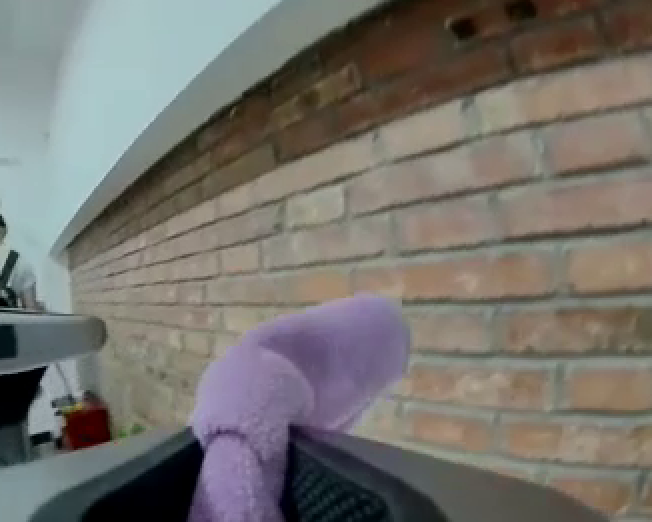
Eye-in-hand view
Give me the range from the camera to pixel (3, 327).
(A) 4 inches
(B) 5 inches
Answer: (A) 4 inches
Pixel (349, 247) to pixel (439, 349), how far?
(A) 7 inches
(B) 71 inches
(C) 15 inches
(D) 33 inches
Answer: (A) 7 inches
Depth estimate for pixel (171, 133), please.
(A) 5 inches
(B) 13 inches
(C) 8 inches
(D) 22 inches
Answer: (D) 22 inches
Camera-to-pixel (439, 349) range?
(A) 14 inches
(B) 29 inches
Answer: (A) 14 inches
Where along the depth axis is pixel (275, 101), counting from the camera?
(A) 20 inches
(B) 12 inches
Answer: (A) 20 inches
What's the z-distance of pixel (445, 41) from the camera?
(A) 3 inches
(B) 13 inches
(C) 7 inches
Answer: (B) 13 inches
Is pixel (343, 279) more than 30 inches from where the picture was taken?
(A) Yes
(B) No
Answer: (B) No
